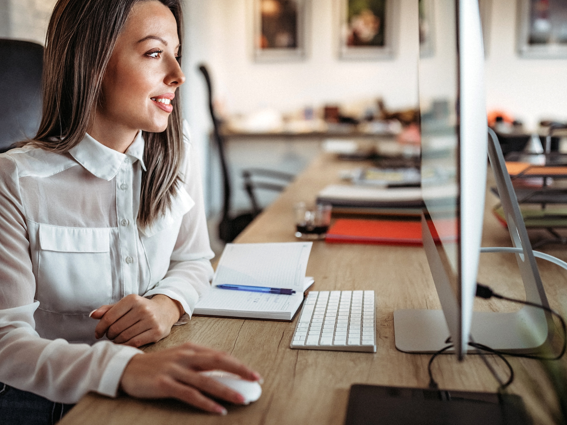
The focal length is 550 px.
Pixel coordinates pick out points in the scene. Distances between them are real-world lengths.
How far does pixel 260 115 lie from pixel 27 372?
4.40 m

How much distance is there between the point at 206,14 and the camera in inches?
187

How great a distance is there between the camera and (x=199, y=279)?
102 cm

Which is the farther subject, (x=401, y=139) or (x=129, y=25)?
(x=401, y=139)

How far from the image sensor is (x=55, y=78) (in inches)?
37.0

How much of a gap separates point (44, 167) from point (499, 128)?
378cm

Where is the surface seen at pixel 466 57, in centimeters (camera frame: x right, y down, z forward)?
(17, -14, 52)

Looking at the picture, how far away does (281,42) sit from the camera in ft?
17.1

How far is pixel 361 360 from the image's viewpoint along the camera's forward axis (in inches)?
28.1

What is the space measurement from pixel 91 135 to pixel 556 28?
16.7ft

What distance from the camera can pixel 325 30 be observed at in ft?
16.9

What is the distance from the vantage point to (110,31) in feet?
3.00

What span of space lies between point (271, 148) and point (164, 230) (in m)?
3.93

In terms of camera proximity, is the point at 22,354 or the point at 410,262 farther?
the point at 410,262

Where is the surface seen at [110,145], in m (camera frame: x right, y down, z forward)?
(-0.32, -0.13, 1.01)

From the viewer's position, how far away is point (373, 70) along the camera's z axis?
523cm

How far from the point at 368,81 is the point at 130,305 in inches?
188

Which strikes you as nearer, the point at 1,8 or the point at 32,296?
the point at 32,296

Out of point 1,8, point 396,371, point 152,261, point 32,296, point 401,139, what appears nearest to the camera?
point 396,371

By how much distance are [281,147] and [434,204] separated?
415 cm

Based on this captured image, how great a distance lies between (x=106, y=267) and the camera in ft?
3.13

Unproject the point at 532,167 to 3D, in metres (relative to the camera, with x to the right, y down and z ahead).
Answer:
(0.57, -0.10, 1.28)

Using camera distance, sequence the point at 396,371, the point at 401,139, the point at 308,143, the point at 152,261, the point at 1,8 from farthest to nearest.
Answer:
the point at 308,143, the point at 401,139, the point at 1,8, the point at 152,261, the point at 396,371
